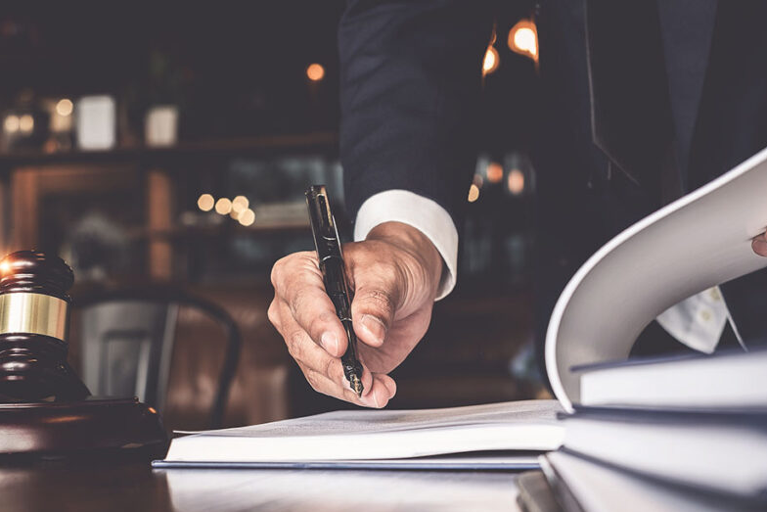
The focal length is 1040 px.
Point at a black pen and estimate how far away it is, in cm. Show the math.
Pixel: (335, 278)
Edges: (315, 185), (359, 395)
Size in the image = √((359 - 315)² + (395 - 185)²) = 215 px
Real size ≈ 13.9 cm
Depth = focal length · real size / size in the image = 1040 · 13.9 / 215 = 67.2 cm
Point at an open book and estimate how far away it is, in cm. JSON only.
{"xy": [571, 337], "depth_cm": 55.5}
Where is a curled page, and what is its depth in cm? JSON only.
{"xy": [681, 254], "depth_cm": 55.7}
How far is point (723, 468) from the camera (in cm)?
34.8
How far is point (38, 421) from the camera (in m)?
0.65
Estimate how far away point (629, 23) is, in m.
0.84
